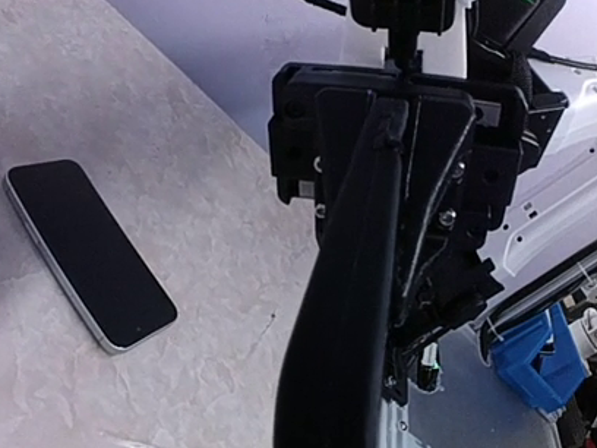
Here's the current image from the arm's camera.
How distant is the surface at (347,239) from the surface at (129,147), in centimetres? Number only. 40.3
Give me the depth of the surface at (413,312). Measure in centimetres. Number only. 52.6
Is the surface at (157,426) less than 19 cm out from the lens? No
